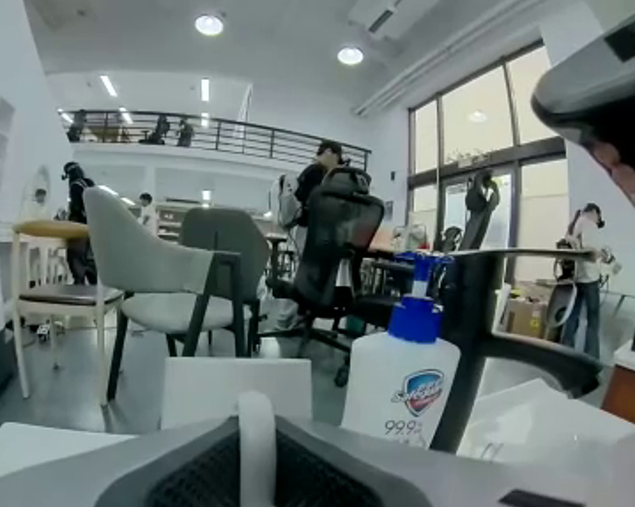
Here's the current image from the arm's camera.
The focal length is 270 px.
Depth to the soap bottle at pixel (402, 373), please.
15.2 cm
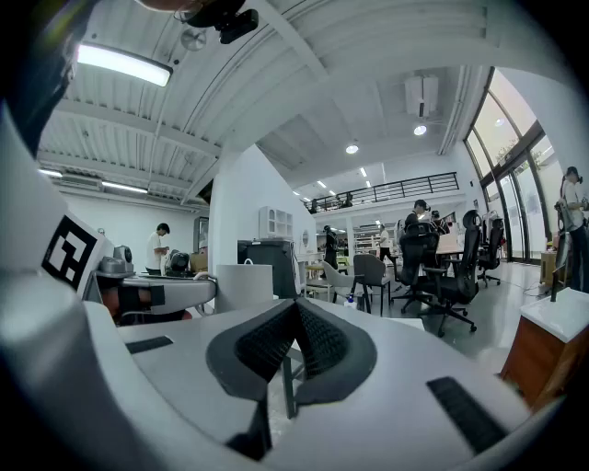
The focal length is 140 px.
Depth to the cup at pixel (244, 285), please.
15.5 cm
